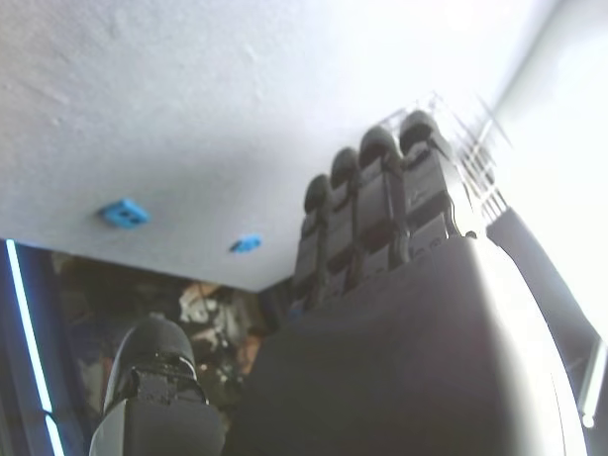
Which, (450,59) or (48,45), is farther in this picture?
(450,59)

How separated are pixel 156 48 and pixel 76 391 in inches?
21.36

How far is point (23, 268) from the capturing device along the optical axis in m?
0.54

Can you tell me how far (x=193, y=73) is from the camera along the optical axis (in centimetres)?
24.5

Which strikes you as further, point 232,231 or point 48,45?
point 232,231

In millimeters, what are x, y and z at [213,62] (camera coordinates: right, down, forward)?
(-64, -117, 244)

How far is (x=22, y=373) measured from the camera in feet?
1.51

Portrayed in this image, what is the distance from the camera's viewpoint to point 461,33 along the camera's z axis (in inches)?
13.06

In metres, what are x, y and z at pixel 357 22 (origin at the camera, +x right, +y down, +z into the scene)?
(0.043, -0.164, 0.266)

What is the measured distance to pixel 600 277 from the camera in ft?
1.66

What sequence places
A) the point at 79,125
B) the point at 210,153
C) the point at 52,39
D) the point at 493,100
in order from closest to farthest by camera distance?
1. the point at 52,39
2. the point at 79,125
3. the point at 210,153
4. the point at 493,100

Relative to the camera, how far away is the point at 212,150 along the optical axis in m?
0.33

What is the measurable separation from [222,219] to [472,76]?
0.38 metres

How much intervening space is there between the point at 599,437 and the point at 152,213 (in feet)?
2.77

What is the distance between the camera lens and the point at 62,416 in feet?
1.55

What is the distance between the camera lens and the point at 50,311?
0.56 meters

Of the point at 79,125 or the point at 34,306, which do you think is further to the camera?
the point at 34,306

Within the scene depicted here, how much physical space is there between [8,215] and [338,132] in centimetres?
32.2

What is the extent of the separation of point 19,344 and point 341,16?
0.59 m

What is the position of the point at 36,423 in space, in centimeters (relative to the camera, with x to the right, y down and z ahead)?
(-36.0, 26.3, 43.9)

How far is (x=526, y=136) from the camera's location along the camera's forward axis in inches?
20.22

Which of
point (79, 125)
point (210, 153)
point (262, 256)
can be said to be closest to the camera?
point (79, 125)

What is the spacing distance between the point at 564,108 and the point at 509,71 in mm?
91
